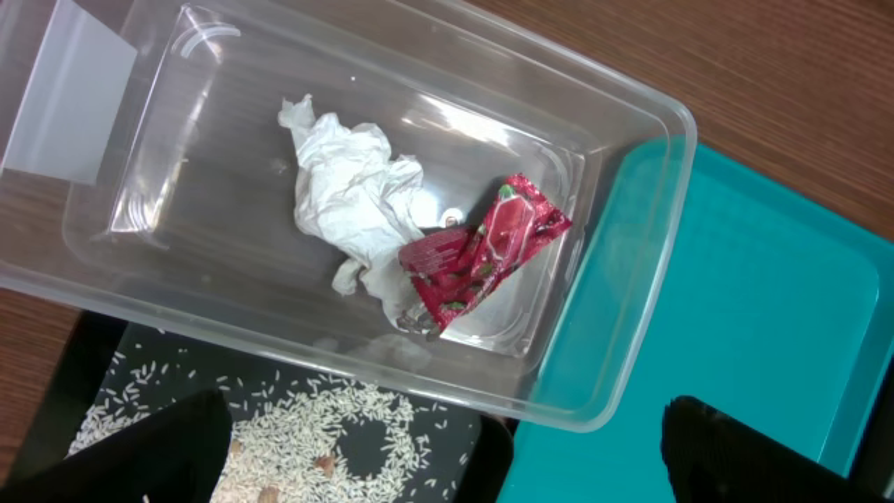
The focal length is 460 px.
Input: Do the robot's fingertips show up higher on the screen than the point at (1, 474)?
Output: yes
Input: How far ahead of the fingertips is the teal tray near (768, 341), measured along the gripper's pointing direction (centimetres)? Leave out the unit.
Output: 24
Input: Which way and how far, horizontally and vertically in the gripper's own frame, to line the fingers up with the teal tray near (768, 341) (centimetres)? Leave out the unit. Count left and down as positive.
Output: (-27, 17)
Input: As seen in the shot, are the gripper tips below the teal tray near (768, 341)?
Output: yes
